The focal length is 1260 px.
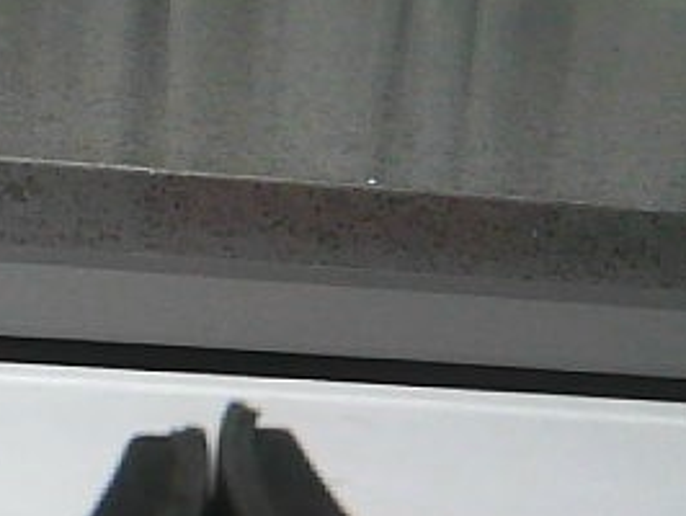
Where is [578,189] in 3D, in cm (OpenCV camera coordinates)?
(10.7, -3.1, 59.2)

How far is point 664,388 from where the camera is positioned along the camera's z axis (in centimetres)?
63.7

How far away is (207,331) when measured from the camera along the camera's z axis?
0.583 meters

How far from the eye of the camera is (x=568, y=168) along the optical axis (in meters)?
0.621

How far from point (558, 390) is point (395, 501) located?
0.480 feet

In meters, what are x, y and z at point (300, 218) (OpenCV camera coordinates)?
(-0.019, -0.018, 0.558)

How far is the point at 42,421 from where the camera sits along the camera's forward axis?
52.1cm

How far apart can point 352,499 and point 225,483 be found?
0.402 m

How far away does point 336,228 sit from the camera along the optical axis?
56.3 cm

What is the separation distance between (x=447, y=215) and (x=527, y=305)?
2.63 inches

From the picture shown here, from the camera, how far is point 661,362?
632 millimetres

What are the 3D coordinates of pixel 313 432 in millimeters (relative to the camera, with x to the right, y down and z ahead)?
(-13, 74, 545)

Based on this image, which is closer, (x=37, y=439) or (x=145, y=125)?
(x=37, y=439)

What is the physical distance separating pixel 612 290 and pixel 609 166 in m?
0.069

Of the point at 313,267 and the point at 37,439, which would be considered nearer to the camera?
the point at 37,439

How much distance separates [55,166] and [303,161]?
0.379ft

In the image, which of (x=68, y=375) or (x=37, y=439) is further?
(x=68, y=375)

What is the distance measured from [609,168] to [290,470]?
542 millimetres

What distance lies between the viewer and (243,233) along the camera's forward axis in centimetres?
55.8

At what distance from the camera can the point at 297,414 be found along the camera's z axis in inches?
22.02

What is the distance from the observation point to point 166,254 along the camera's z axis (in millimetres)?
558
